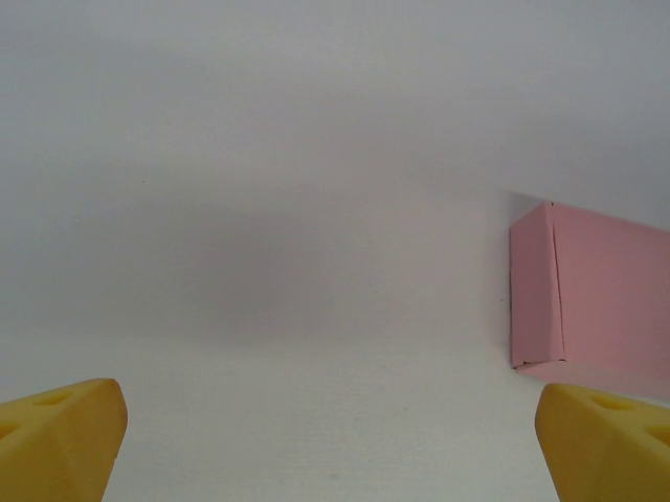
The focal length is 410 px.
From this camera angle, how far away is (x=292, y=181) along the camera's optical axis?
273 mm

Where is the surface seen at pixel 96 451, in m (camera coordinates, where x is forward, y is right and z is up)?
(0.084, -0.048, -0.041)

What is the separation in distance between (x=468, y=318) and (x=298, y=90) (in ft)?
0.65

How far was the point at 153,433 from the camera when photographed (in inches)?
8.36

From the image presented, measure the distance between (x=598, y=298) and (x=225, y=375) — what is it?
8.63 inches

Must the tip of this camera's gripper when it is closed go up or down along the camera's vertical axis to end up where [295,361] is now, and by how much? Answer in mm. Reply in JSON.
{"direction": "down", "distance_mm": 29}

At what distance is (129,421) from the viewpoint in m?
0.21

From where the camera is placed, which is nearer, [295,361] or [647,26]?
[295,361]

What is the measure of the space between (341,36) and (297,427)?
283 millimetres

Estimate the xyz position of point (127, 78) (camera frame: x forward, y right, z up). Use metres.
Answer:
(0.272, -0.136, 0.115)

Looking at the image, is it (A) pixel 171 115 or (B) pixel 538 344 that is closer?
(B) pixel 538 344

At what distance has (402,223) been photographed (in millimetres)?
279

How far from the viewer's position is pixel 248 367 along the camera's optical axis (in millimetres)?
232

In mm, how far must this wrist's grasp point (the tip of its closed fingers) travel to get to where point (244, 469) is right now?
154

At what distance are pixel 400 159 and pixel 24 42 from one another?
261 millimetres

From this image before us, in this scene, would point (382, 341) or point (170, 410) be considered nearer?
point (170, 410)

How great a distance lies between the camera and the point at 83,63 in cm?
26.9

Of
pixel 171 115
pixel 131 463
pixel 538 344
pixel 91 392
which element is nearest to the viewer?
pixel 91 392

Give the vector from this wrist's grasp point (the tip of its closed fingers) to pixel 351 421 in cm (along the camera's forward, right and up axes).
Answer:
(14.0, 0.9, -6.3)

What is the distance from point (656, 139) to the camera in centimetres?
35.4

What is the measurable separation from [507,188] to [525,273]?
7.4 centimetres

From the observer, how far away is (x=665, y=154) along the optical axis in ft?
1.15

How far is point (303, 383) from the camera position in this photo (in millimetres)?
235

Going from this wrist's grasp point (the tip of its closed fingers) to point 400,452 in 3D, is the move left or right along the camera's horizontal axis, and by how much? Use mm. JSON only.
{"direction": "right", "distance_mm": 37}

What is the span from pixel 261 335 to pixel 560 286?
0.578 ft

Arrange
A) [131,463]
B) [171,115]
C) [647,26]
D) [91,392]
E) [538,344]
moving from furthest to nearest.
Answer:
[647,26] → [171,115] → [538,344] → [131,463] → [91,392]

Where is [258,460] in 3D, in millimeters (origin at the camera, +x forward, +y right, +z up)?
(218, -39, -112)
